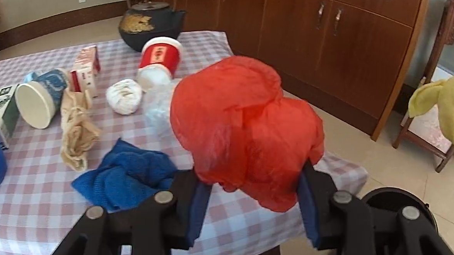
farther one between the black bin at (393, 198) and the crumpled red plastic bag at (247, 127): the black bin
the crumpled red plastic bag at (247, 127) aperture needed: 65 mm
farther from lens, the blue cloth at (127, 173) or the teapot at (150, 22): the teapot
